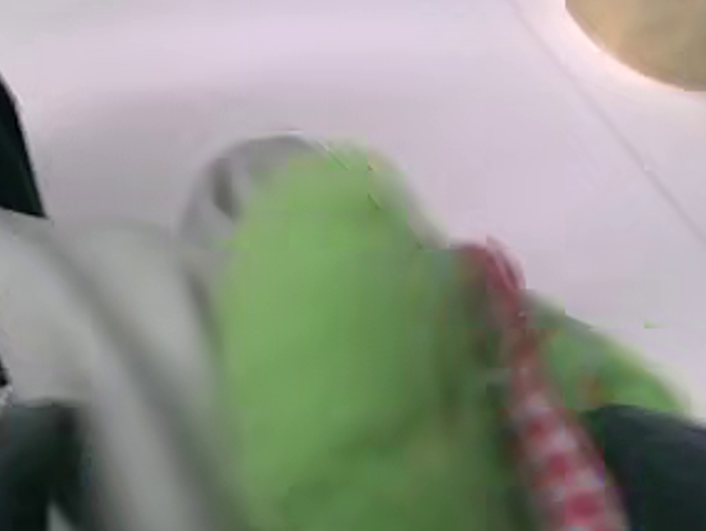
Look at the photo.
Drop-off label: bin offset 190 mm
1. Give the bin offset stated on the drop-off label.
190 mm
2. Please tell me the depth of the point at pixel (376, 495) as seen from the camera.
Around 8.2 cm.
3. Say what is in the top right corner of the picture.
A tan object with a rounded edge
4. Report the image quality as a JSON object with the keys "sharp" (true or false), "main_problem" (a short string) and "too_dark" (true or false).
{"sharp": false, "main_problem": "blur", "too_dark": false}
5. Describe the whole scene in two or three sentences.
A blurry bundle of soft-looking items, mainly bright green and pale grey with a red-and-white checkered strip, fills the middle and lower part of the view. Behind it is a plain, pale surface with a faint line running across the right side. A tan, rounded object is partly visible in the top right corner, and dark shapes show at the left and right edges.
